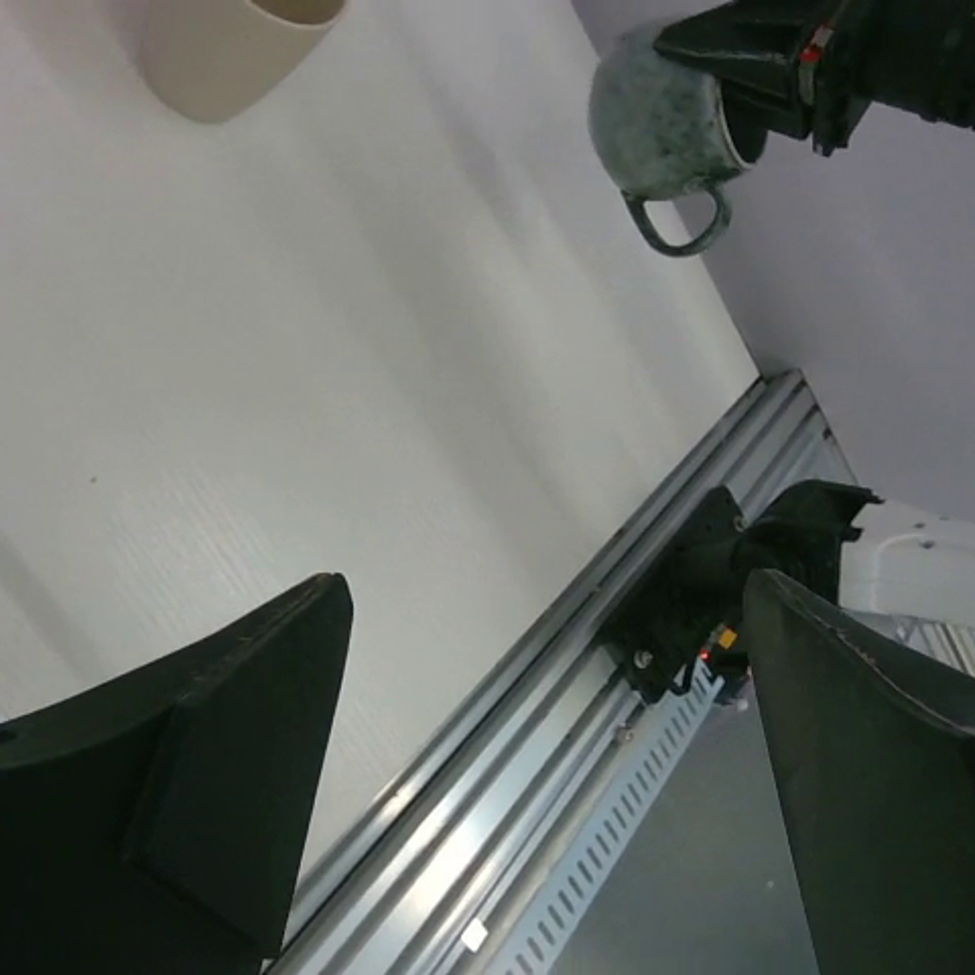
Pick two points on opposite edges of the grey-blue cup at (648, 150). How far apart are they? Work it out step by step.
Physical size: about 7.0 cm
Edge pixels: (608, 171), (722, 113)
Size in pixels = sqrt((722 - 608)^2 + (171 - 113)^2) = 128 px
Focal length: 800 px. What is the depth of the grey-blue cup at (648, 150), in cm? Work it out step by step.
Depth = focal length * physical size / size in pixels = 800 * 7.0 / 128 = 43.8 cm
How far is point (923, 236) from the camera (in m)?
0.678
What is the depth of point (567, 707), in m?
0.521
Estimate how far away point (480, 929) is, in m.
0.444
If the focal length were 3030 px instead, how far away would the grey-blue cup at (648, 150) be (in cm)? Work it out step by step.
Depth = focal length * physical size / size in pixels = 3030 * 7.0 / 128 = 165.7 cm
